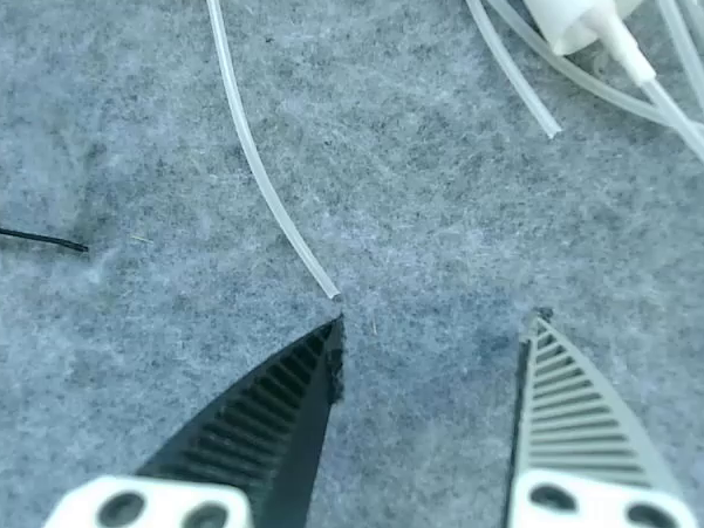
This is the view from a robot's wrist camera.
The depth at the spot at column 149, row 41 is 14 cm.
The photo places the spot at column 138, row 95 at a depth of 14 cm.
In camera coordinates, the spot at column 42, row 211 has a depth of 15 cm.
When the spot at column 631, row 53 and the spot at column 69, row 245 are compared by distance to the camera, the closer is the spot at column 631, row 53.
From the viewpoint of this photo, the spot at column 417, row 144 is 13 cm away.
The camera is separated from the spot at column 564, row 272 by 13 cm.
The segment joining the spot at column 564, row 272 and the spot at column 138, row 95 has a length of 12 cm.
